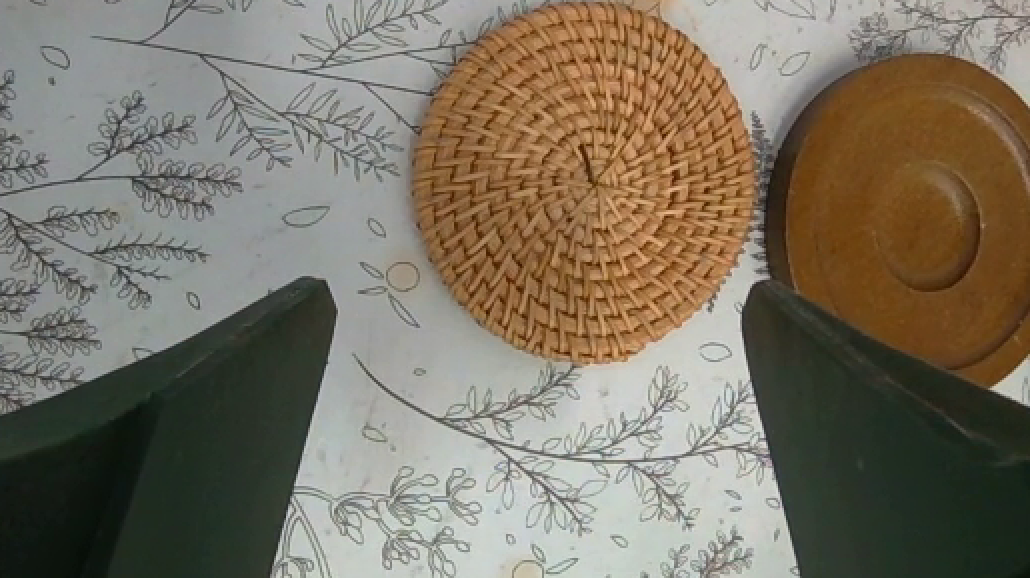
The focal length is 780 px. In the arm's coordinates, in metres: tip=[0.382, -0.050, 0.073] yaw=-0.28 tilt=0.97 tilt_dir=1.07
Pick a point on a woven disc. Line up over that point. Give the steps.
Woven disc: at (583, 169)
Where the gripper would land: (473, 283)
Offset right in the image ≈ 0.030 m
Offset up in the image ≈ 0.030 m
Image right, in the arm's axes = (cos(yaw), sin(yaw)) = (cos(-0.28), sin(-0.28)) = (0.961, -0.276)
Image up, in the arm's axes = (-sin(yaw), cos(yaw)) = (0.276, 0.961)
Move = offset right × image right + offset up × image up = 0.030 × (0.961, -0.276) + 0.030 × (0.276, 0.961) = (0.037, 0.021) m
New position = tip + move = (0.382, -0.050) + (0.037, 0.021) = (0.419, -0.029) m
Length of the move = √(0.037² + 0.021²) = 0.043 m
Lined up before the move (within 0.02 m)? 0.043 ≥ 0.02, so no
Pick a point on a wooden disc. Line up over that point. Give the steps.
Wooden disc: at (917, 195)
Where the gripper would land: (473, 283)
Offset right in the image ≈ 0.142 m
Offset up in the image ≈ 0.025 m
Image right, in the arm's axes = (cos(yaw), sin(yaw)) = (cos(-0.28), sin(-0.28)) = (0.961, -0.276)
Image up, in the arm's axes = (-sin(yaw), cos(yaw)) = (0.276, 0.961)
Move = offset right × image right + offset up × image up = 0.142 × (0.961, -0.276) + 0.025 × (0.276, 0.961) = (0.143, -0.015) m
New position = tip + move = (0.382, -0.050) + (0.143, -0.015) = (0.525, -0.065) m
Length of the move = √(0.143² + (-0.015)²) = 0.144 m
Lined up before the move (within 0.02 m)? 0.144 ≥ 0.02, so no
